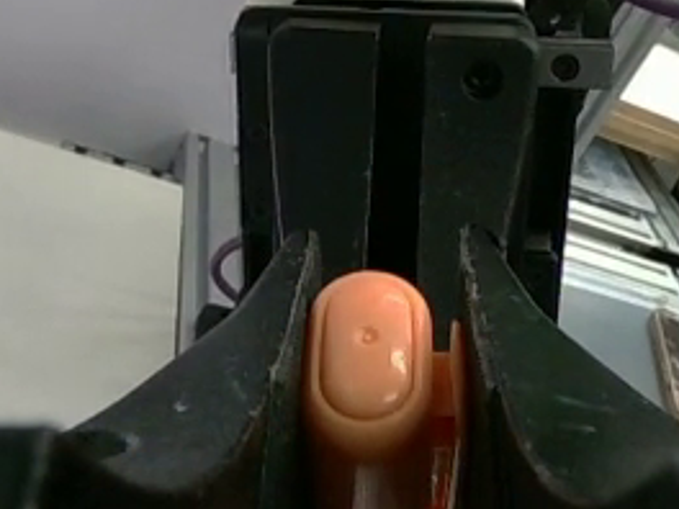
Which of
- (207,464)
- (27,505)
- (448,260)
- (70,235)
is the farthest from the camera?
(70,235)

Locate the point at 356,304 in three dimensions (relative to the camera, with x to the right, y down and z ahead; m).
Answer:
(0.002, 0.005, 0.114)

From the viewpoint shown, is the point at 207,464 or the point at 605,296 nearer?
the point at 207,464

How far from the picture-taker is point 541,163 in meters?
0.22

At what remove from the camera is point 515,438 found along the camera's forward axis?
0.08m

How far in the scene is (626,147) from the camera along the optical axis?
1.21m

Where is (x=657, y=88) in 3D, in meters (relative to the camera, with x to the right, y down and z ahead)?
(0.389, -0.202, 1.199)

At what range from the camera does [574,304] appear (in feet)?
2.88

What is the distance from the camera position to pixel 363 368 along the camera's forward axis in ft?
0.36

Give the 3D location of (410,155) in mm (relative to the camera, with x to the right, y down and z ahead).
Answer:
(14, -20, 197)

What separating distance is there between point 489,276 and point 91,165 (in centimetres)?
65.0

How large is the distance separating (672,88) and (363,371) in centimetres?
122.2

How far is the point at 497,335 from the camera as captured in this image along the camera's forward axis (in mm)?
102

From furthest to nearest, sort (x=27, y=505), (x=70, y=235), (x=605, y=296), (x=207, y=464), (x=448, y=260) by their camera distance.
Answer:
1. (x=605, y=296)
2. (x=70, y=235)
3. (x=448, y=260)
4. (x=207, y=464)
5. (x=27, y=505)

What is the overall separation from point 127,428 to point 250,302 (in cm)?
3.4

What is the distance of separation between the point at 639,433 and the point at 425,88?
0.12 meters

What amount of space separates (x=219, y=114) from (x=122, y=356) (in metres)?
0.27

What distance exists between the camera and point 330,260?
19.4 centimetres

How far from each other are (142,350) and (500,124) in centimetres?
46.8

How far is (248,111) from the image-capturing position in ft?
0.66

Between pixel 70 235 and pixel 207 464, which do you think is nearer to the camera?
pixel 207 464

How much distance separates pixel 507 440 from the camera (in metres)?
0.08
